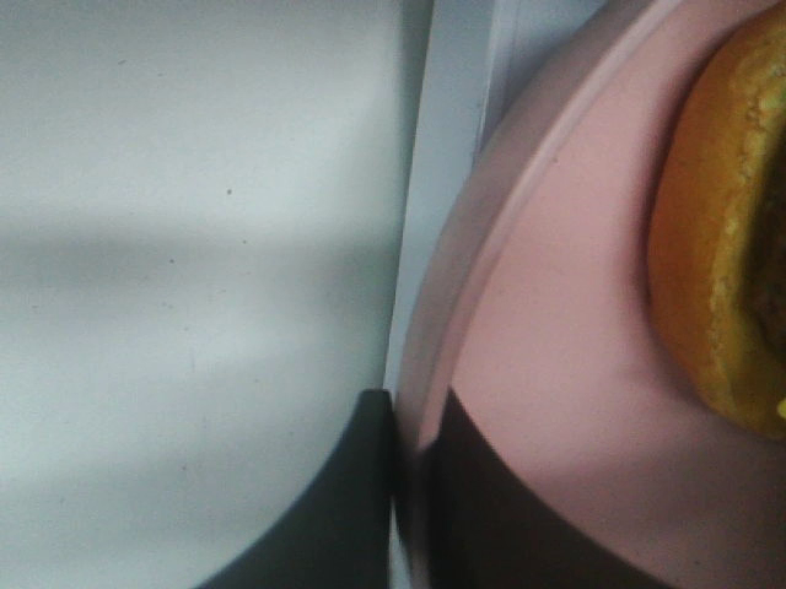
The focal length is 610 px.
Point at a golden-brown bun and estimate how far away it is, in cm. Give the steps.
Position in the image: (727, 141)
Edges: (716, 54), (716, 410)
Size in pixels = 410 - 54 = 356 px
Real size: about 7.2 cm
Depth = focal length * real size / size in pixels = 610 * 7.2 / 356 = 12.3 cm
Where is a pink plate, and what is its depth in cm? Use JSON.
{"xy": [531, 324], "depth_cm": 12.4}
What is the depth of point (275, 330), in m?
0.19
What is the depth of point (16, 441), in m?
0.16
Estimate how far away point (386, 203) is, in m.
0.21
